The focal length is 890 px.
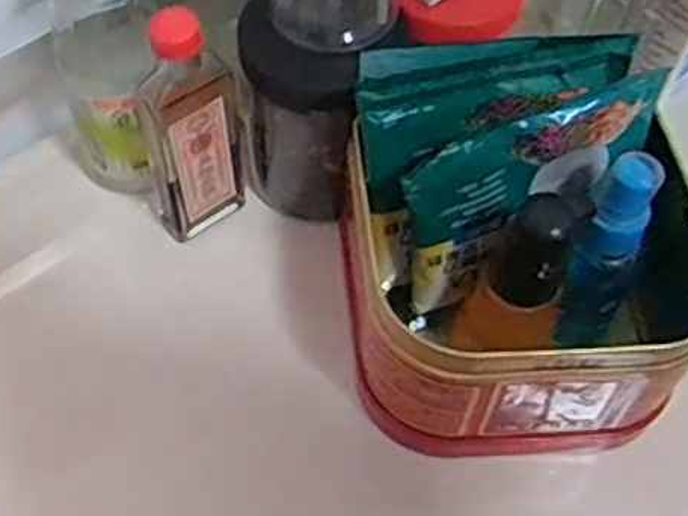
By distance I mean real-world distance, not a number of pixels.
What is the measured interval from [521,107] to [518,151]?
0.019 m

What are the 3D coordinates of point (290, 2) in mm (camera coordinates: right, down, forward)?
(-26, -125, 428)

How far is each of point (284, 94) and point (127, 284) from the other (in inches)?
5.60

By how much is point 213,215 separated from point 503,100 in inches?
7.23

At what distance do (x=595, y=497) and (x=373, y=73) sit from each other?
0.220 m

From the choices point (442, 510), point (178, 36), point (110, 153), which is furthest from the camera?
point (110, 153)

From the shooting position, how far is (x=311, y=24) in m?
0.432

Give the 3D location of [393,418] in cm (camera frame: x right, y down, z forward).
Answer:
(2.2, 7.5, 43.1)

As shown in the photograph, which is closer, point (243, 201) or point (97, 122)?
point (97, 122)

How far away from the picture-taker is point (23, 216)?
49.9 cm

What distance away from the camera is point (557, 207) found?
0.374m

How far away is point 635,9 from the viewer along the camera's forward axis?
50.7cm

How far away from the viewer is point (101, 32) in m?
0.466

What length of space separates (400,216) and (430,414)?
0.092 m

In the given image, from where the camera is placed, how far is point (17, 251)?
487 mm

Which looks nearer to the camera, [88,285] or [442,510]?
[442,510]

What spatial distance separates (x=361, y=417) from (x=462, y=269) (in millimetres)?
88

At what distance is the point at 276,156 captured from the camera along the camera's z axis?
47.1cm

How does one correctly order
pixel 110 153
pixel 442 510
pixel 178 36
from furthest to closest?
1. pixel 110 153
2. pixel 442 510
3. pixel 178 36

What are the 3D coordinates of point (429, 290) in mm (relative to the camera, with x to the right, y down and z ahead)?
(40, 15, 439)

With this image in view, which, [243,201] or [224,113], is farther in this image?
[243,201]

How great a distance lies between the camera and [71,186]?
1.673ft

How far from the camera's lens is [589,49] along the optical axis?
0.392 metres
